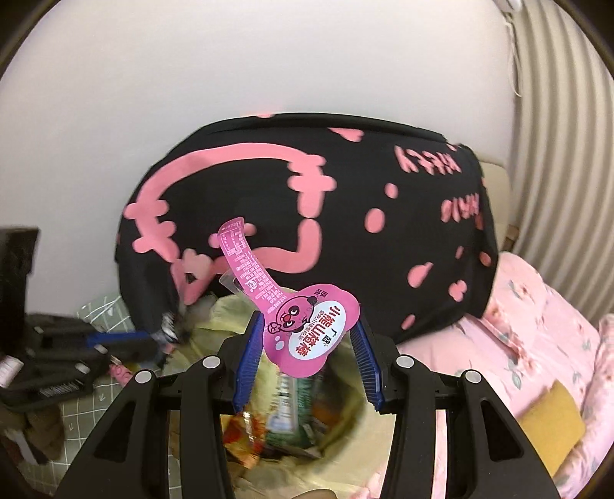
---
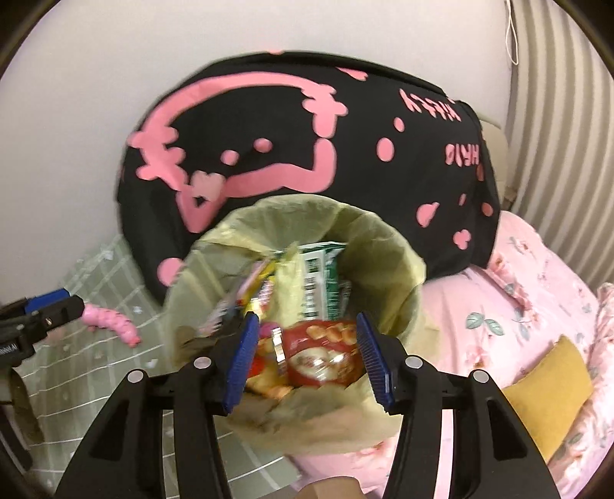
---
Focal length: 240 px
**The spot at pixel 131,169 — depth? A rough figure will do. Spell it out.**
nine inches

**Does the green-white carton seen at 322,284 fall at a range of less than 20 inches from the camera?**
yep

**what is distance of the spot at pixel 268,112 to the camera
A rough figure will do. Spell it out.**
ten inches

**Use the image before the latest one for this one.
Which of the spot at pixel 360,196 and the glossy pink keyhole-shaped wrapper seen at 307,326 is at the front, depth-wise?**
the glossy pink keyhole-shaped wrapper seen at 307,326

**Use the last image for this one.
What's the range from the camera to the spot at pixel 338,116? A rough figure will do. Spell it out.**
eleven inches

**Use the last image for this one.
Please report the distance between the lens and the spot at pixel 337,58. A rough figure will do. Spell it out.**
twelve inches

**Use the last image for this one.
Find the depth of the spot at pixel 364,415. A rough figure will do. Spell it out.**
four inches

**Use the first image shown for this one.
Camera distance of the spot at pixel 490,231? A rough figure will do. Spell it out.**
twenty-three inches

